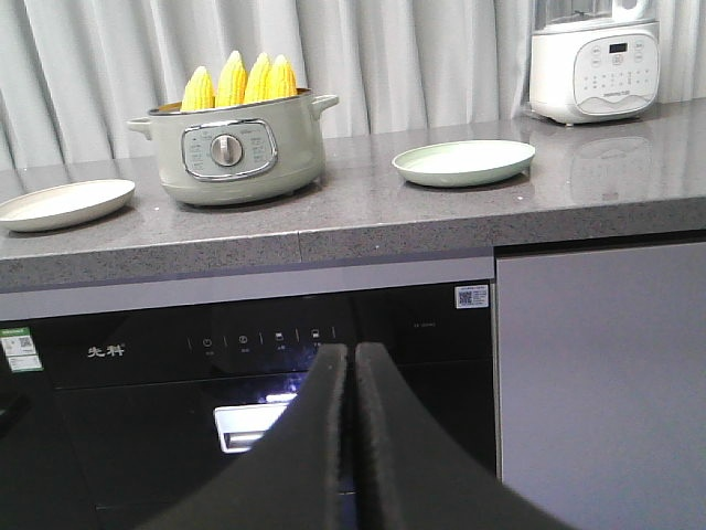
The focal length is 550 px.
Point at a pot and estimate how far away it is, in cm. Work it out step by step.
Position in the image: (241, 154)
Edge pixels: (232, 106), (243, 201)
Size in the image = √((243 − 232)² + (201 − 106)²) = 96 px
Physical size ≈ 12.2 cm
Depth = focal length × physical size ÷ size in the image = 550 × 12.2 ÷ 96 = 69.9 cm
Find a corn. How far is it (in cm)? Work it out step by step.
Position in the image: (234, 76)
Edge pixels: (220, 77), (246, 82)
Size in the image = √((246 − 220)² + (82 − 77)²) = 26 px
Physical size ≈ 4.1 cm
Depth = focal length × physical size ÷ size in the image = 550 × 4.1 ÷ 26 = 86.7 cm
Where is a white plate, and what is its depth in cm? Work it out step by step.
Position in the image: (447, 162)
Edge pixels: (393, 163), (528, 163)
Size in the image = 528 − 393 = 135 px
Physical size ≈ 19.2 cm
Depth = focal length × physical size ÷ size in the image = 550 × 19.2 ÷ 135 = 78.2 cm
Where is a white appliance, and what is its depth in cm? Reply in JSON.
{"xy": [594, 71], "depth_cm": 95.6}
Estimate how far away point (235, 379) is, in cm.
72.9
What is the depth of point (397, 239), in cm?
63.1
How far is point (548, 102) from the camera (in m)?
1.035
